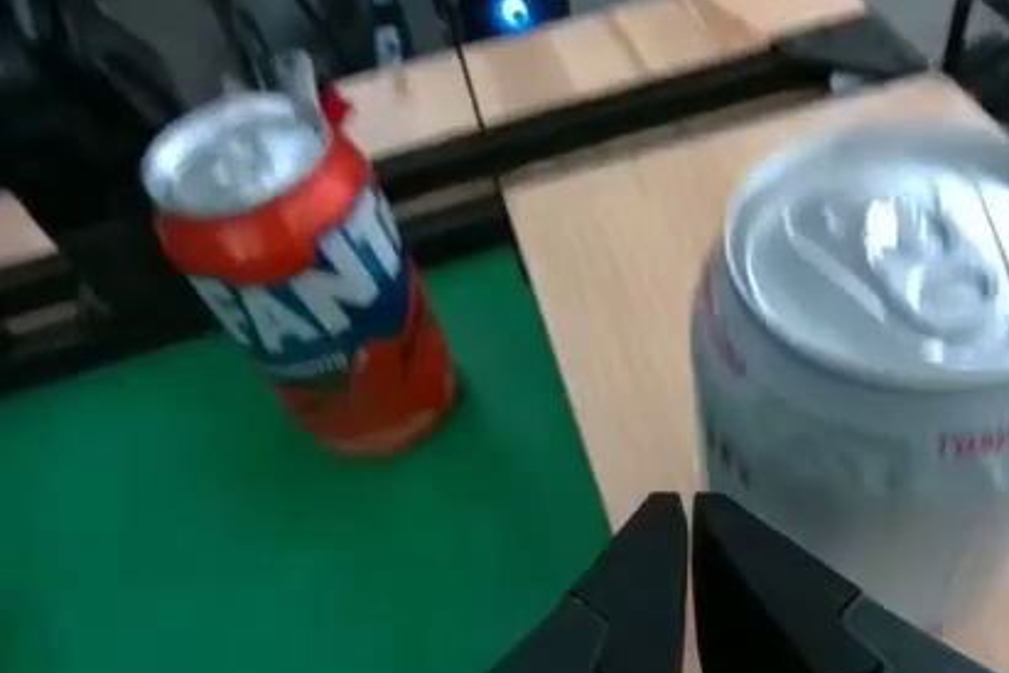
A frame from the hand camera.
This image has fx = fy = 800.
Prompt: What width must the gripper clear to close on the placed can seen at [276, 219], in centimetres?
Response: 6.2 cm.

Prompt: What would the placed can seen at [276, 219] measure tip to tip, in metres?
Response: 0.126 m.

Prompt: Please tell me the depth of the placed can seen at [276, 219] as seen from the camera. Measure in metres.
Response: 0.218 m.

